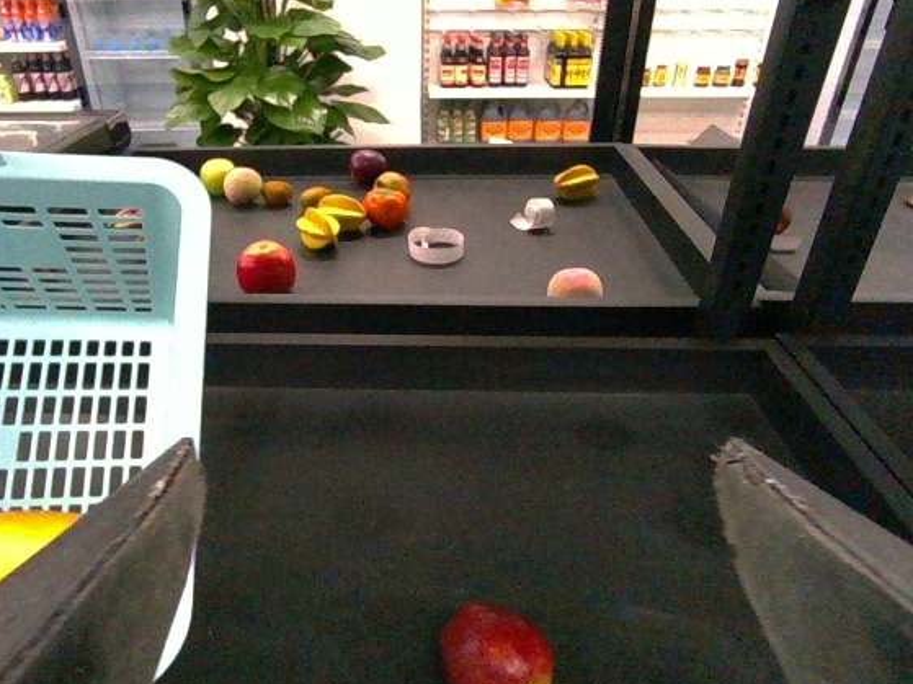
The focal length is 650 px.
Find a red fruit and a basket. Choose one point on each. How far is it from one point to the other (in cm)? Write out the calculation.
Red fruit: at (497, 652), depth ≈ 47.1 cm
Basket: at (33, 319), depth ≈ 51.9 cm
Difference in the image plane ≈ 43.8 cm
Depth difference = 51.9 - 47.1 = 4.8 cm
Straight-line distance = sqrt(difference in the image plane^2 + depth difference^2) = sqrt(43.8^2 + 4.8^2) = 44.1 cm
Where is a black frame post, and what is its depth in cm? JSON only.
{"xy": [783, 123], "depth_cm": 69.4}
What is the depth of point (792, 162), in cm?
71.7
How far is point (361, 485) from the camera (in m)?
0.690
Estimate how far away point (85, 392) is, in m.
0.506
